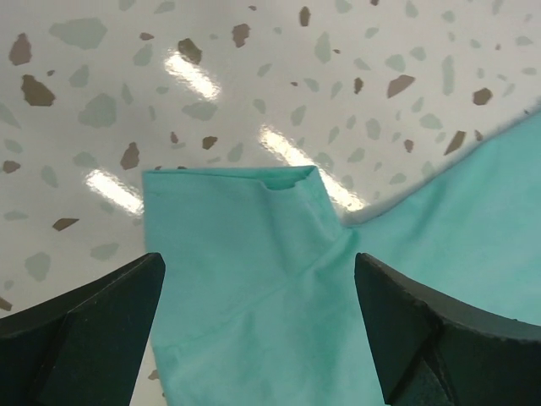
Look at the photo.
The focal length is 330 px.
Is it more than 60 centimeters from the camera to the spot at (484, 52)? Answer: no
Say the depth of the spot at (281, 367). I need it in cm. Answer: ~29.6 centimeters
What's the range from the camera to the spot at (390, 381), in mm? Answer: ~105 millimeters
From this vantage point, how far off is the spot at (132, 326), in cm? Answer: ~11.5 centimeters
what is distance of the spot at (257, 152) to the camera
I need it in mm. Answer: ~256 millimeters
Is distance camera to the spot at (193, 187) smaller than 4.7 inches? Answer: no
